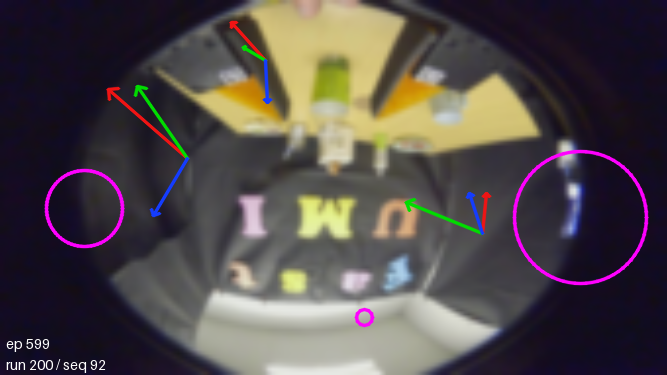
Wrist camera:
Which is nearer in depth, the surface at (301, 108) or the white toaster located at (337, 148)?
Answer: the surface at (301, 108)
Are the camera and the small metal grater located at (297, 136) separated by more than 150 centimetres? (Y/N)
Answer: N
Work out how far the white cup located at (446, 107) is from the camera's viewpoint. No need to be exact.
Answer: approximately 25 centimetres
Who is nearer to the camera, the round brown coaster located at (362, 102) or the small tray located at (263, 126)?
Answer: the round brown coaster
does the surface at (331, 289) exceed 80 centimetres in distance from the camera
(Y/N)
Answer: Y
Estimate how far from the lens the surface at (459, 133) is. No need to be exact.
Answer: approximately 51 centimetres
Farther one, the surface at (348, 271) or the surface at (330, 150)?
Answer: the surface at (348, 271)
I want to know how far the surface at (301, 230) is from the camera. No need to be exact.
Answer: approximately 97 centimetres
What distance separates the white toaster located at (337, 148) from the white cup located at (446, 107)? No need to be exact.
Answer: approximately 45 centimetres
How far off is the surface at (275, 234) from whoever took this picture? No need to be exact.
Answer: approximately 95 centimetres
